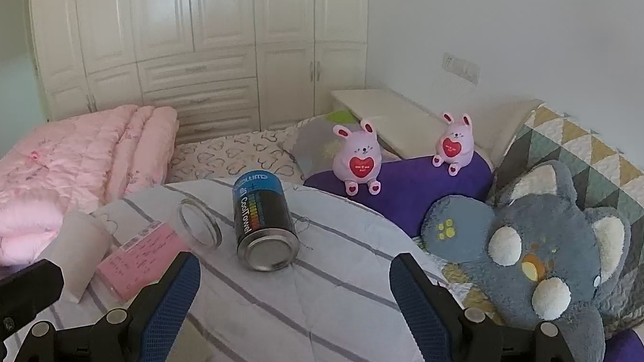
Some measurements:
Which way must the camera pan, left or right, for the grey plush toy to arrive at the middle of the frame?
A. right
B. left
A. right
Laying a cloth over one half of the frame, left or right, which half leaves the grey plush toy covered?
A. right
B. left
A. right
